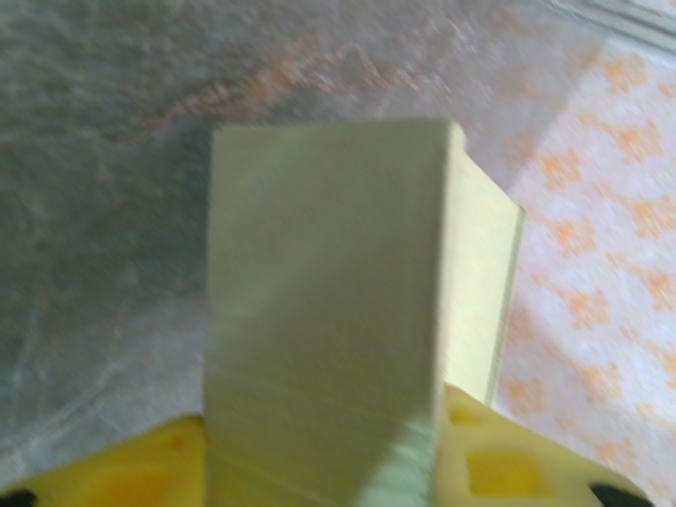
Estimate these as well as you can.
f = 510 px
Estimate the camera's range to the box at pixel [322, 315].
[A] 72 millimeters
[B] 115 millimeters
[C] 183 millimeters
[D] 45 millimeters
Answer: [A]
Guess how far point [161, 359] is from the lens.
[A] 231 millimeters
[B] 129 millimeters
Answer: [B]
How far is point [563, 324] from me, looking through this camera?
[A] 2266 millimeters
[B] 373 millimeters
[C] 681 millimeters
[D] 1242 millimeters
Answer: [C]
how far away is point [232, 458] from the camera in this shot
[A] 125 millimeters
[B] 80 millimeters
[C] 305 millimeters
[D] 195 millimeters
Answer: [B]
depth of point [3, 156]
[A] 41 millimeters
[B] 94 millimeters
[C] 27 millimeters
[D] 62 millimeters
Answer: [D]
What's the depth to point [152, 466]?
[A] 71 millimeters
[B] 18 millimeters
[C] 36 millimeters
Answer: [A]
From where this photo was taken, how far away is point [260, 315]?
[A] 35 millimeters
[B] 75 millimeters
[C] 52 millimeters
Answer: [B]
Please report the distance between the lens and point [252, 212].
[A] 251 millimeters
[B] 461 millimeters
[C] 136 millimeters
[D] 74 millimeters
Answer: [D]
